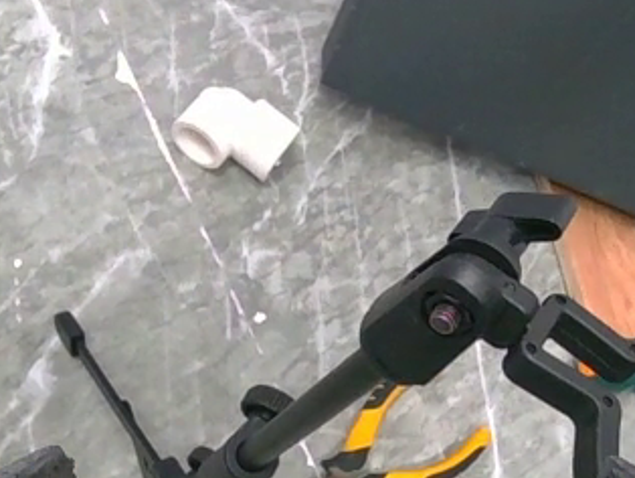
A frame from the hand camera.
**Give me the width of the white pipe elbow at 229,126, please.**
5.6 cm

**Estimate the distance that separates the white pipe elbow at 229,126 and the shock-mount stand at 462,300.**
34.7 cm

